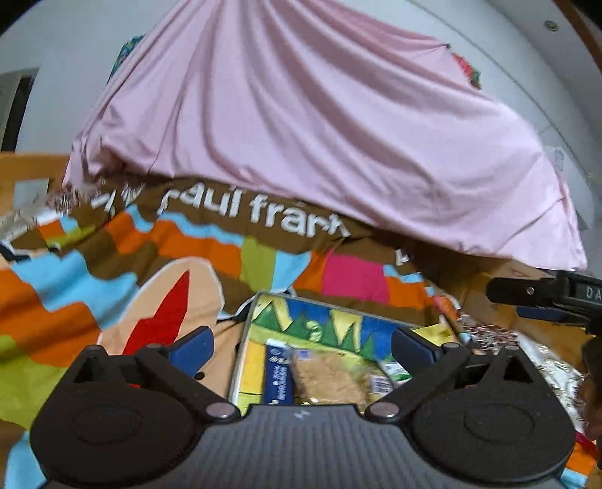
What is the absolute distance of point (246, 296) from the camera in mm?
405

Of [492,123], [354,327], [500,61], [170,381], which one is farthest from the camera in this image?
[500,61]

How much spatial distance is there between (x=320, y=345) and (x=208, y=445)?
14.38 inches

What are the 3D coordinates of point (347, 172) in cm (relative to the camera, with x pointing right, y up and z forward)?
(10.5, 20.9, 62.7)

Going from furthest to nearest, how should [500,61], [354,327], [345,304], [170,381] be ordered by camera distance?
[500,61] → [345,304] → [354,327] → [170,381]

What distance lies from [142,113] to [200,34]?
0.36 meters

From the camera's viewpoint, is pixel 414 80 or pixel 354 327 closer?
pixel 354 327

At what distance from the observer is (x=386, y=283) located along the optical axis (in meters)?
0.54

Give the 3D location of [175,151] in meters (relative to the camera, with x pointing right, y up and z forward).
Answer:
(-0.324, 0.279, 0.619)

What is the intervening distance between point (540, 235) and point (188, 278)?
0.88 meters

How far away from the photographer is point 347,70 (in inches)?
24.23

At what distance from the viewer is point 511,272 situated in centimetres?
58.6

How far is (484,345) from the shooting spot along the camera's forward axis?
1.569 feet

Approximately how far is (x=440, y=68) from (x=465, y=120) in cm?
49.1

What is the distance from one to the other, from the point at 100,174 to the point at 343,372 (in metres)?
0.67

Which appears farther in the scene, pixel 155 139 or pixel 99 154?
pixel 155 139

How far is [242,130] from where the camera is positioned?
24.93 inches

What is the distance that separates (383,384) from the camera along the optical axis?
1.054 feet

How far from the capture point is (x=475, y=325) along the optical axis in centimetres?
54.9

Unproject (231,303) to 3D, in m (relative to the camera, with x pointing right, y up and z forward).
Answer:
(-0.100, -0.059, 0.380)

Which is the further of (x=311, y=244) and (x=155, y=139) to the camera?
(x=155, y=139)

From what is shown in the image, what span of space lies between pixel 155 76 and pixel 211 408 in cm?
83.7

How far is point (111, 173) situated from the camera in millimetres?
556
